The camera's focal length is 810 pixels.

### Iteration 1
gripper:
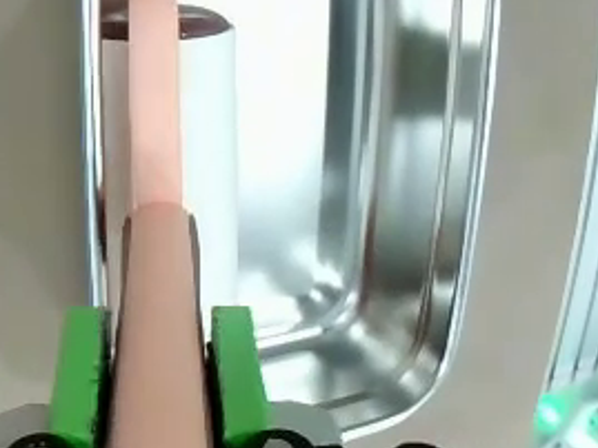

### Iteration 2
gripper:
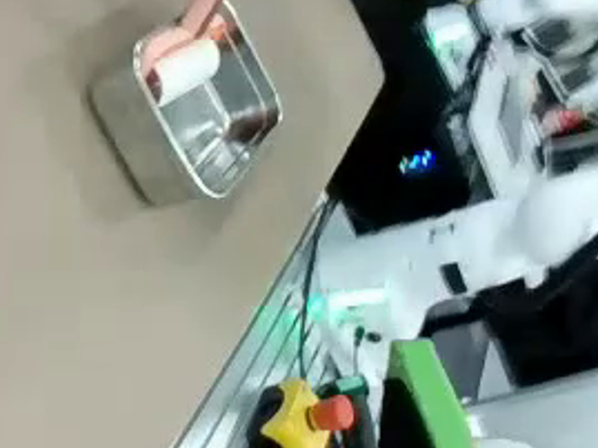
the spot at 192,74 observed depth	60.3 cm
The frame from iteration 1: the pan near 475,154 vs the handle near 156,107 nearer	the handle
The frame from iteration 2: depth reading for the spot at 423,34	196.5 cm
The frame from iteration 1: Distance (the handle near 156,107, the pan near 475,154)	11.5 cm
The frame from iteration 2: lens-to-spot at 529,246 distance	98.8 cm
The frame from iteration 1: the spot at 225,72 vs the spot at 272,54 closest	the spot at 225,72
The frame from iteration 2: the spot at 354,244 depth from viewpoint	112.3 cm
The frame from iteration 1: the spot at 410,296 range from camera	29.5 cm
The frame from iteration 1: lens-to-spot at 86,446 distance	11.4 cm
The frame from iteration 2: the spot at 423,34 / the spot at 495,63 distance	61.2 cm
